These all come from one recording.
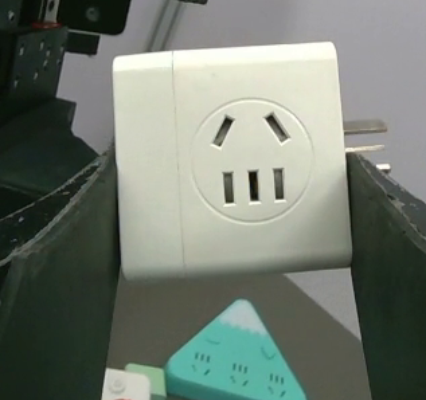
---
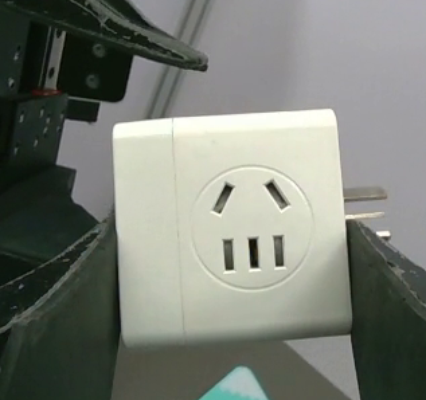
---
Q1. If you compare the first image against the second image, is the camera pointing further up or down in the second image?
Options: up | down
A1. up

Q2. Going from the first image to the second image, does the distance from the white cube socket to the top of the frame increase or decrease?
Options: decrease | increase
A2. increase

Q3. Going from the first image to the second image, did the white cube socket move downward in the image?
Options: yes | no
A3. yes

